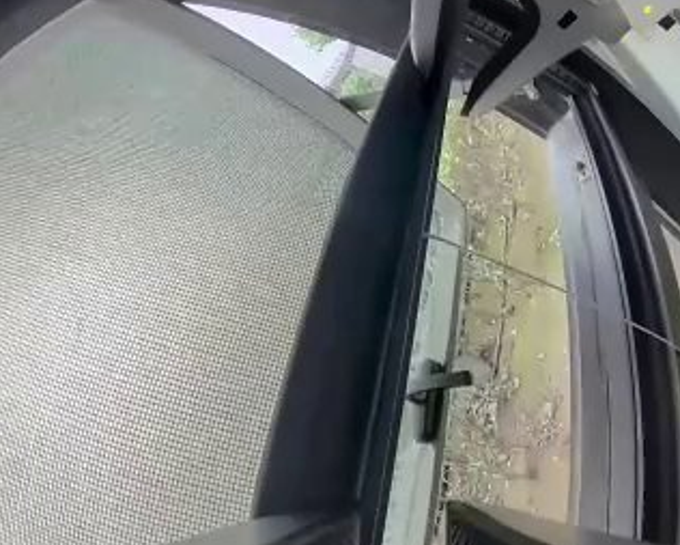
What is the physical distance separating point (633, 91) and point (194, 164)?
2.092ft

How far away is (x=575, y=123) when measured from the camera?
0.363m

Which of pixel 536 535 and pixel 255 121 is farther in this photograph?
pixel 255 121

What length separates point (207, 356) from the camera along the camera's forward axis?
33.7cm

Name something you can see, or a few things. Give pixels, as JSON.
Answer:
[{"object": "window handle", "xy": [435, 380]}, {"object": "bar", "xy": [388, 276]}, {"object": "mesh blind", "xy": [44, 298]}]

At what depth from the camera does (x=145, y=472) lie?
0.261 m

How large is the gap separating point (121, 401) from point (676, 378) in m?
0.470

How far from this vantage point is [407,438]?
1.325 ft

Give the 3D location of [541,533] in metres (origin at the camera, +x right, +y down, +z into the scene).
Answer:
(0.046, 0.061, 0.051)

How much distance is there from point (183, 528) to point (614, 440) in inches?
15.87

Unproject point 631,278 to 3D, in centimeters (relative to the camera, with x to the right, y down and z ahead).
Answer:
(24.0, -0.7, 20.8)

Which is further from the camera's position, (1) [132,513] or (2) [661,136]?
(2) [661,136]

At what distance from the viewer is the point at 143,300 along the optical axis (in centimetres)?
32.7

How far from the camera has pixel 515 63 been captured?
0.576ft

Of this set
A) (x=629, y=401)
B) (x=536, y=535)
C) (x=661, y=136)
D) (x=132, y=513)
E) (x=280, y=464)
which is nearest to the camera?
(x=536, y=535)

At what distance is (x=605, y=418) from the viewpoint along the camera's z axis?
0.197 meters

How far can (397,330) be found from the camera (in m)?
0.114
